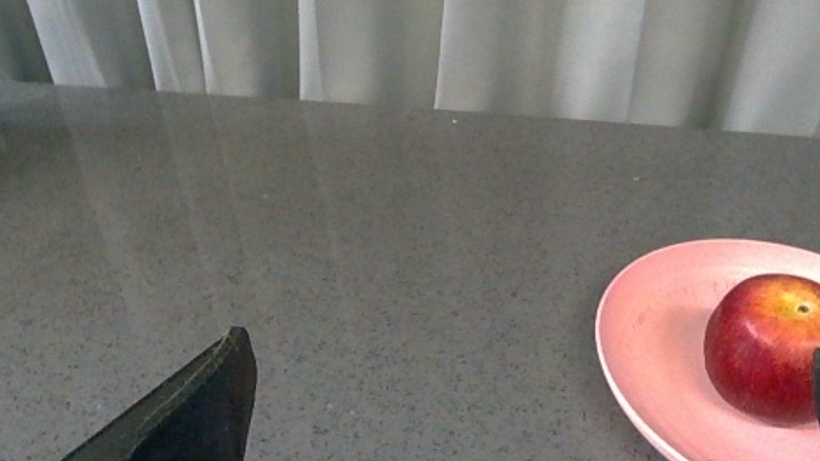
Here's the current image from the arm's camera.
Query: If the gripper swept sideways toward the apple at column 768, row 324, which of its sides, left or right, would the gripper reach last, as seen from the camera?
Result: right
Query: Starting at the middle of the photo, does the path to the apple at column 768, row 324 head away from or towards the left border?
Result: away from
